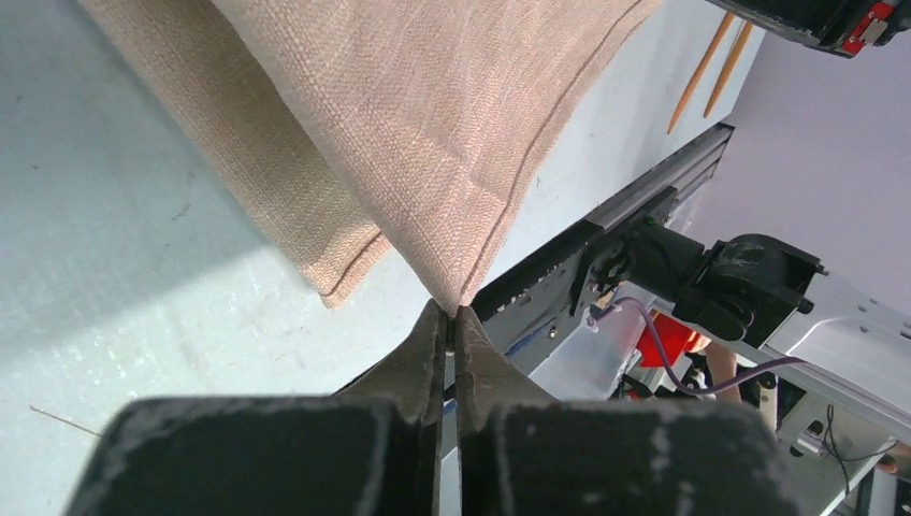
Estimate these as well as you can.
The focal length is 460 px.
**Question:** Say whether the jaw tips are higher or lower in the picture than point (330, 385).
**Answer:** The jaw tips are higher in the picture.

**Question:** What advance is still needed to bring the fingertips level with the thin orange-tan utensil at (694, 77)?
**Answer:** The approach-axis offset between the TCP and the thin orange-tan utensil at (694, 77) is 290 millimetres.

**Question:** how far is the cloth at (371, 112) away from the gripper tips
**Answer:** Measured at the fingertips, my distance to the cloth at (371, 112) is 67 millimetres.

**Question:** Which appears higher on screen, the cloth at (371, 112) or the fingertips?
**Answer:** The cloth at (371, 112) is higher in the photo.

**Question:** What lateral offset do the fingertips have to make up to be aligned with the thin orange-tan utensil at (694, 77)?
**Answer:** Seen from the wrist camera, the thin orange-tan utensil at (694, 77) is offset from the fingertips by 207 millimetres to the right.

